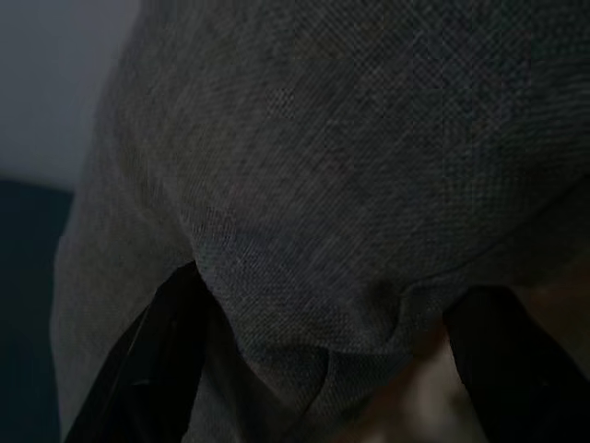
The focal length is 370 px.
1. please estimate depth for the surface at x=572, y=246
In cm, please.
6.1 cm
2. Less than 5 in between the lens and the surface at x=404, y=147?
yes
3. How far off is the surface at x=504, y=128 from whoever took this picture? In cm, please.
5.5 cm
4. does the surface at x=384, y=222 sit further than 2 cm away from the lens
yes
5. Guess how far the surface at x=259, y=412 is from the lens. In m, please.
0.097 m
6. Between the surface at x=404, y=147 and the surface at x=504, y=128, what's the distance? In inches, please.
0.6 in
